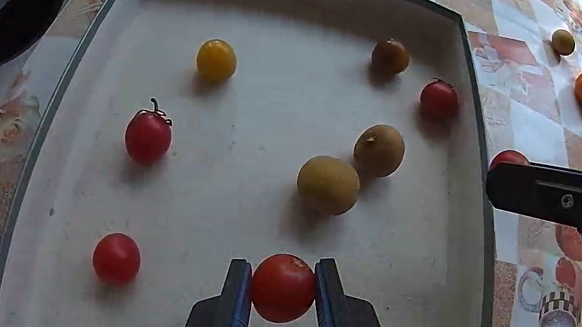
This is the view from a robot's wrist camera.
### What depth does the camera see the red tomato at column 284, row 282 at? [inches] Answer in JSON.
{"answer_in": 4.4}

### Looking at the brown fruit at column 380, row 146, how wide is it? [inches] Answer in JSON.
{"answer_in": 1.0}

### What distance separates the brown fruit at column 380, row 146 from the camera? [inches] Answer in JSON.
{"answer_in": 6.5}

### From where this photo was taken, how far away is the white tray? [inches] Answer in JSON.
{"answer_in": 8.5}

